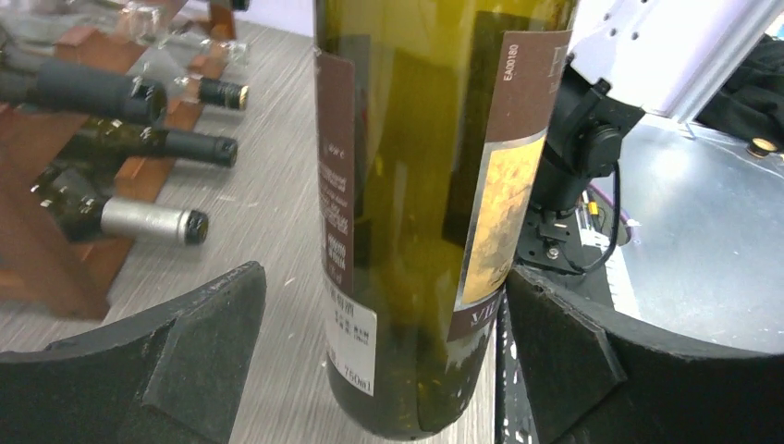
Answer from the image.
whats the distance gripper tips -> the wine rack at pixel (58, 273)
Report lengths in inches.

8.7 inches

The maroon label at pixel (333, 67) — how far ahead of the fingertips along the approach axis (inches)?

0.5 inches

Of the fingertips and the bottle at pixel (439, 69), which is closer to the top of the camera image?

the bottle at pixel (439, 69)

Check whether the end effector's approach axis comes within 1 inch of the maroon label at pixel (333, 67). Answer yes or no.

no

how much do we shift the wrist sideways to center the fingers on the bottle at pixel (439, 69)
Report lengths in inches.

right 0.5 inches

